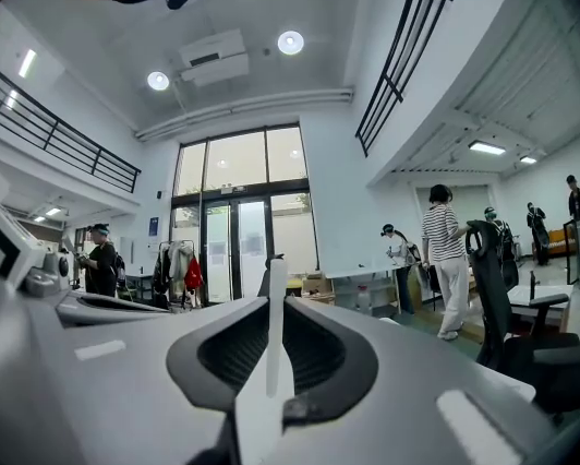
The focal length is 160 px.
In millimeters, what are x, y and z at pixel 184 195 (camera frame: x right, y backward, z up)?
(-2592, -3527, 869)

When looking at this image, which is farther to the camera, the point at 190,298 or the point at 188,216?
the point at 188,216

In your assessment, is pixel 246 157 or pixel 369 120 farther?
pixel 246 157

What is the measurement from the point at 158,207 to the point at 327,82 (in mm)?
5274

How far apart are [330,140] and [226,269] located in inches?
143.22

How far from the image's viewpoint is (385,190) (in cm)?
306.5

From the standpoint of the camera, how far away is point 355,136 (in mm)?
3229

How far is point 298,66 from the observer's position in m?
2.746

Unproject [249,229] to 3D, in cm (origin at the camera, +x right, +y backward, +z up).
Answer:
(-87.0, -344.0, 5.2)

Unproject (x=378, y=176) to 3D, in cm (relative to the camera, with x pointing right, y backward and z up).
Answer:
(161.7, -269.4, 98.0)

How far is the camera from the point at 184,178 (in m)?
3.688

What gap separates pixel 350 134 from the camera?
3.282 m

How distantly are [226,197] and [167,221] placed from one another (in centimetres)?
163.4

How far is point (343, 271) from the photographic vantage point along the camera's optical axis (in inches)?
116.26

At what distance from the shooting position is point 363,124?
9.341 ft

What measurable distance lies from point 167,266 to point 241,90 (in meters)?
4.656

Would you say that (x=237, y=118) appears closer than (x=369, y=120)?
No

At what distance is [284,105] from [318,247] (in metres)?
3.394

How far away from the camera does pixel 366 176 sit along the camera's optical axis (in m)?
2.969

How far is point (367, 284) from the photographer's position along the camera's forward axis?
8.456 feet

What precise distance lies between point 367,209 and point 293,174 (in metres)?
1.748
